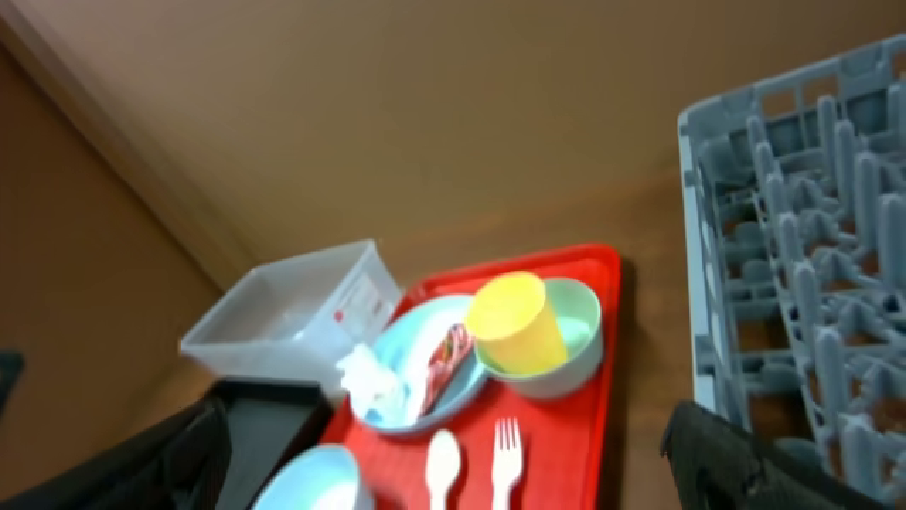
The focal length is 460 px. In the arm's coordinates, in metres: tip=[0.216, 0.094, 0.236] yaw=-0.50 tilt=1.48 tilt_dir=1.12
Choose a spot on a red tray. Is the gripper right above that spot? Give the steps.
Red tray: at (561, 424)
Going straight down, the gripper lands: below the image
Gap right in the image: about -0.028 m
Gap up in the image: about 0.187 m
Image right, in the arm's axes = (cos(yaw), sin(yaw)) = (cos(-0.50), sin(-0.50)) = (0.878, -0.479)
Image up, in the arm's axes = (-sin(yaw), cos(yaw)) = (0.479, 0.878)
Move = gap right * image right + gap up * image up = -0.028 * (0.878, -0.479) + 0.187 * (0.479, 0.878) = (0.065, 0.178) m
New position = tip + move = (0.216, 0.094) + (0.065, 0.178) = (0.281, 0.272) m
Length of the move = sqrt(0.065^2 + 0.178^2) = 0.189 m
Lined up (within 0.02 m)? 0.189 >= 0.02, so no
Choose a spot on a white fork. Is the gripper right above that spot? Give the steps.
White fork: at (507, 444)
Going straight down, the gripper lands: below the image
Gap right in the image: about -0.076 m
Gap up in the image: about 0.182 m
Image right, in the arm's axes = (cos(yaw), sin(yaw)) = (cos(-0.50), sin(-0.50)) = (0.878, -0.479)
Image up, in the arm's axes = (-sin(yaw), cos(yaw)) = (0.479, 0.878)
Move = gap right * image right + gap up * image up = -0.076 * (0.878, -0.479) + 0.182 * (0.479, 0.878) = (0.020, 0.196) m
New position = tip + move = (0.216, 0.094) + (0.020, 0.196) = (0.236, 0.290) m
Length of the move = sqrt(0.020^2 + 0.196^2) = 0.197 m
Lined up (within 0.02 m)? 0.197 >= 0.02, so no
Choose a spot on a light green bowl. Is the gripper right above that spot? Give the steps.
Light green bowl: at (548, 384)
Going straight down, the gripper lands: below the image
Gap right in the image: about -0.024 m
Gap up in the image: about 0.200 m
Image right, in the arm's axes = (cos(yaw), sin(yaw)) = (cos(-0.50), sin(-0.50)) = (0.878, -0.479)
Image up, in the arm's axes = (-sin(yaw), cos(yaw)) = (0.479, 0.878)
Move = gap right * image right + gap up * image up = -0.024 * (0.878, -0.479) + 0.200 * (0.479, 0.878) = (0.075, 0.187) m
New position = tip + move = (0.216, 0.094) + (0.075, 0.187) = (0.291, 0.281) m
Length of the move = sqrt(0.075^2 + 0.187^2) = 0.201 m
Lined up (within 0.02 m)? 0.201 >= 0.02, so no
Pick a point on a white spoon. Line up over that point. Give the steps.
White spoon: at (442, 466)
Going straight down, the gripper lands: below the image
Gap right in the image: about -0.134 m
Gap up in the image: about 0.178 m
Image right, in the arm's axes = (cos(yaw), sin(yaw)) = (cos(-0.50), sin(-0.50)) = (0.878, -0.479)
Image up, in the arm's axes = (-sin(yaw), cos(yaw)) = (0.479, 0.878)
Move = gap right * image right + gap up * image up = -0.134 * (0.878, -0.479) + 0.178 * (0.479, 0.878) = (-0.032, 0.220) m
New position = tip + move = (0.216, 0.094) + (-0.032, 0.220) = (0.184, 0.314) m
Length of the move = sqrt((-0.032)^2 + 0.220^2) = 0.222 m
Lined up before moving (within 0.02 m)? 0.222 >= 0.02, so no
